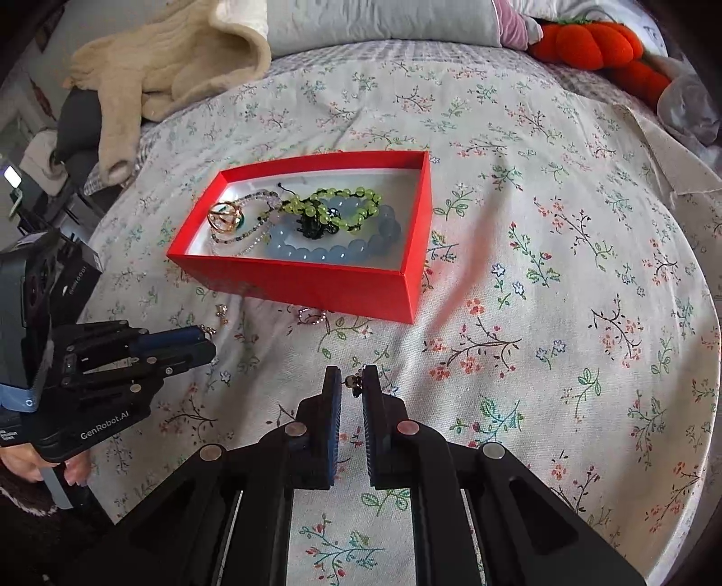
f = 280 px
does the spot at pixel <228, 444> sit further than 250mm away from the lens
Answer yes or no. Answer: no
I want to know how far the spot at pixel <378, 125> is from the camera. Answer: 28.3cm
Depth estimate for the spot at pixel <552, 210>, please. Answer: 17.7cm
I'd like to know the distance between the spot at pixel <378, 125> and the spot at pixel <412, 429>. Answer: 32.8cm
